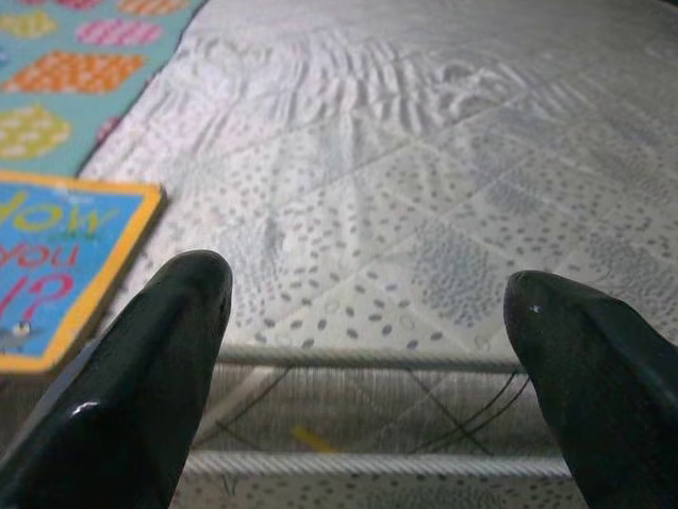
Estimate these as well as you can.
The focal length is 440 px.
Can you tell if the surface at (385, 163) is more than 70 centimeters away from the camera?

no

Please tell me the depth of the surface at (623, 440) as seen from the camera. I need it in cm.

6.3 centimeters

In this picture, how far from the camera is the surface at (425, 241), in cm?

33.8 centimeters

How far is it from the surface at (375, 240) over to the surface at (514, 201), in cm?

14.6 centimeters

